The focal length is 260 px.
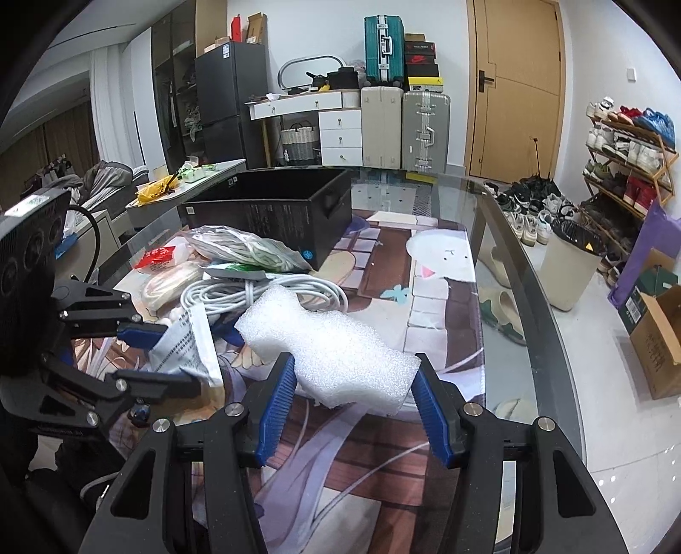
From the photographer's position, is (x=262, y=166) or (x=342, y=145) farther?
(x=262, y=166)

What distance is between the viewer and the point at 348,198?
31.0cm

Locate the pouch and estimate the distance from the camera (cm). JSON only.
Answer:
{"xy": [187, 345], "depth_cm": 13.1}

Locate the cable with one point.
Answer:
(261, 286)

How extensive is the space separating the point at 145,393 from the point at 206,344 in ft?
0.155

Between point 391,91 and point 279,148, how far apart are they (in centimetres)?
123.0

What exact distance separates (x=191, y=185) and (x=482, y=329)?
4.343ft

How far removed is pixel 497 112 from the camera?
5.292ft

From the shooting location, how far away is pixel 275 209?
0.737 feet

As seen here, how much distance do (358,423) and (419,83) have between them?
2.122 m

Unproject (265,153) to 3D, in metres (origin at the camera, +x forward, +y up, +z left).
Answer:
(2.154, 1.368, 0.849)

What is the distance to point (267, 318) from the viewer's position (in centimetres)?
12.7

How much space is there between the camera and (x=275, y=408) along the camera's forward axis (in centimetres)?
8.1

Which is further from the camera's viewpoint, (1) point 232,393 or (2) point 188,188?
(2) point 188,188

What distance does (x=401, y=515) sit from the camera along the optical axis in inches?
3.84

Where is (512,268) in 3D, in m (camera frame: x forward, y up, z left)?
(0.268, 0.032, -0.189)

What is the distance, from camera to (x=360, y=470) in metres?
0.120

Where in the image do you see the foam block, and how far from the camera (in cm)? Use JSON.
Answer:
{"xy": [336, 345], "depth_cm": 11.2}

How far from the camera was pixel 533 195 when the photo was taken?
64.67 inches

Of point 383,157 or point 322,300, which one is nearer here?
point 322,300
